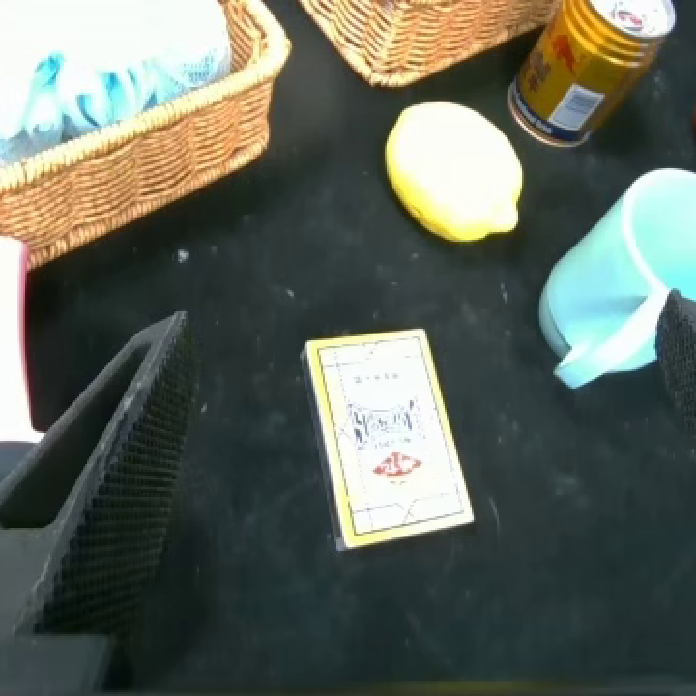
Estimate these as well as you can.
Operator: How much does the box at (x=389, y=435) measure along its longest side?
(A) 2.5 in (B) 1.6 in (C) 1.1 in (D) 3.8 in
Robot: (D) 3.8 in
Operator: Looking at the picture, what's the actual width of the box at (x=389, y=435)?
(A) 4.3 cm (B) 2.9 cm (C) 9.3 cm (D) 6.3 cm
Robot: (D) 6.3 cm
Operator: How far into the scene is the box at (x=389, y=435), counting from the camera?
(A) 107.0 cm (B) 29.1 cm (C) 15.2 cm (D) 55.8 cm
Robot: (B) 29.1 cm
